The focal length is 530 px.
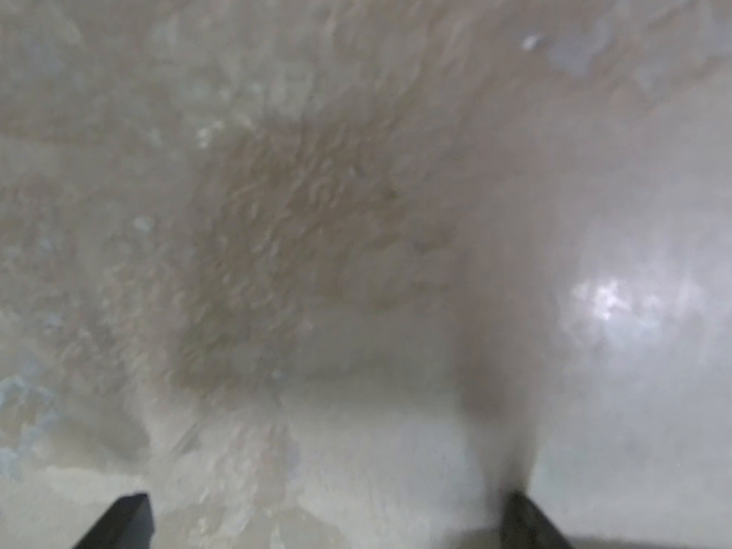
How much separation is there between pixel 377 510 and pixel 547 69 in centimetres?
7.8

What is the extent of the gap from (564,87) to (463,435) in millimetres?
55

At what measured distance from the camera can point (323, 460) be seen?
0.323ft

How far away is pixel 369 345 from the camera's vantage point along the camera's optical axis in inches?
3.34

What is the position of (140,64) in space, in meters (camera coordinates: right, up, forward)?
(-0.029, 0.026, 0.065)

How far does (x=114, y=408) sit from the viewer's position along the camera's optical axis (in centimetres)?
9.6

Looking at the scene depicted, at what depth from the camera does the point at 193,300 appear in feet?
0.271

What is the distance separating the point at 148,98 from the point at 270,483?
69mm

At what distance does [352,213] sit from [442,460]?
46mm

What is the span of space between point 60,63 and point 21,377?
0.187 ft

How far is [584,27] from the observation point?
0.198 ft

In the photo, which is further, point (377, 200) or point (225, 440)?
point (225, 440)

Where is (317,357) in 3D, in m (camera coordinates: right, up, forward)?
(-0.008, -0.012, 0.087)

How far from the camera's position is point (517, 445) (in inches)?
3.66

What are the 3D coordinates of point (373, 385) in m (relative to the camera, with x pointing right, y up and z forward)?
(0.001, -0.016, 0.089)

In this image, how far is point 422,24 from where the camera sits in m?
0.061

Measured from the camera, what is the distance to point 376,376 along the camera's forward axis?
0.289 ft

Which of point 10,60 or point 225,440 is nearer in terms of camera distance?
point 10,60

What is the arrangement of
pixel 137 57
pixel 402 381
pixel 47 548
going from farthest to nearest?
pixel 47 548 → pixel 402 381 → pixel 137 57

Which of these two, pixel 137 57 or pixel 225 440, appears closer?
pixel 137 57

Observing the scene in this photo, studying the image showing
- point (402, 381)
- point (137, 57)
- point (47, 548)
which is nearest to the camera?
point (137, 57)

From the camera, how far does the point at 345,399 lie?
91 mm
